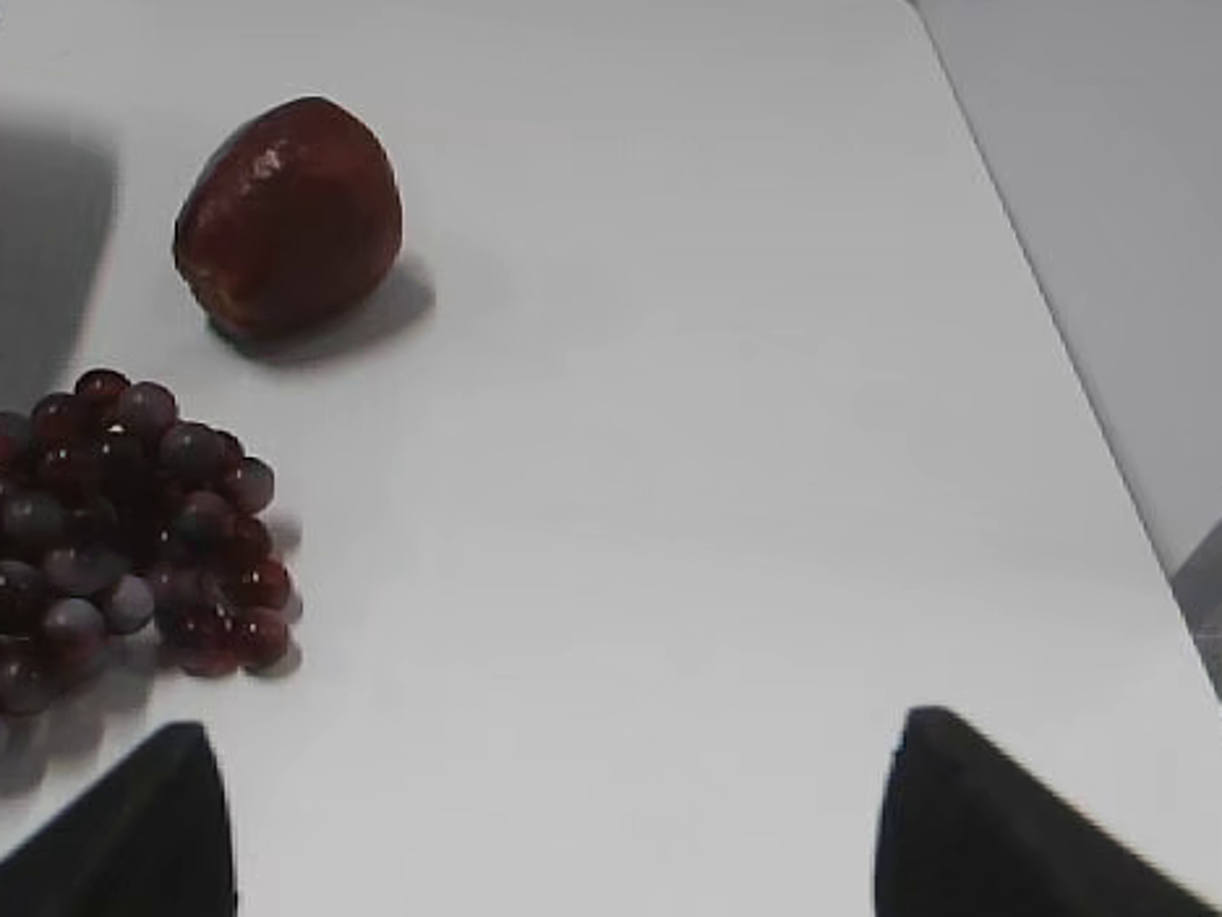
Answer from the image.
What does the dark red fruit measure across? Roughly 0.087 meters.
